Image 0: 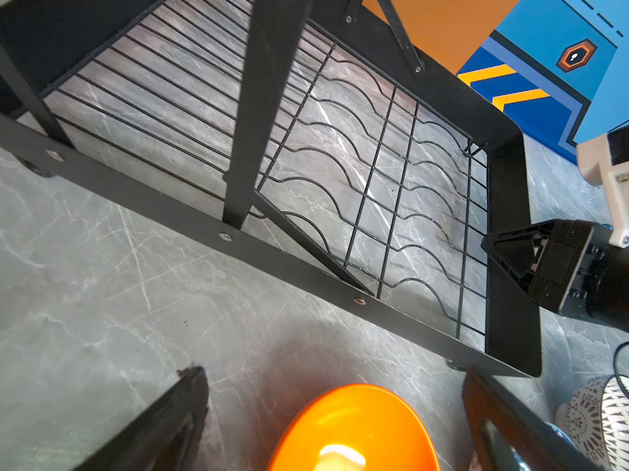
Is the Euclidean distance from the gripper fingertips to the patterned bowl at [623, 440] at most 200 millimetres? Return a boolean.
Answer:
False
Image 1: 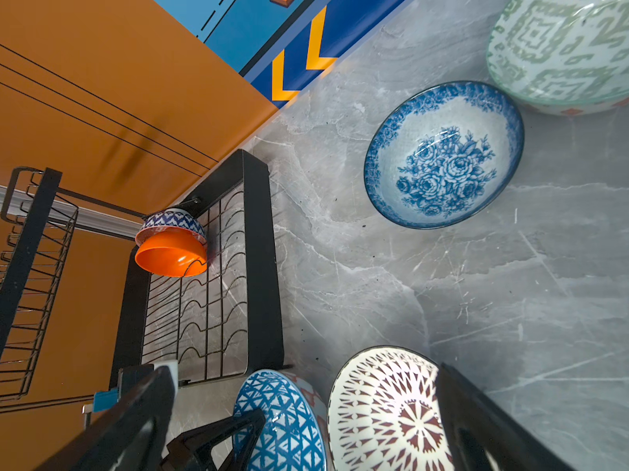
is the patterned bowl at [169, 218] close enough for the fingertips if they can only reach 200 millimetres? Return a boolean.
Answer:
False
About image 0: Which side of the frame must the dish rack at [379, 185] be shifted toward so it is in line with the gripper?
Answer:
Left
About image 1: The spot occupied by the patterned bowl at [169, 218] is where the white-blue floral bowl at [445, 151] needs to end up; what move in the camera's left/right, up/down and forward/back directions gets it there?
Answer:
Left 355 millimetres; down 53 millimetres; forward 188 millimetres
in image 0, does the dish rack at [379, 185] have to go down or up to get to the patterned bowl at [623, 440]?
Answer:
Down
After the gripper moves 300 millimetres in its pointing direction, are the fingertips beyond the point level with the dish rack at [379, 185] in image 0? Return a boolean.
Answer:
True
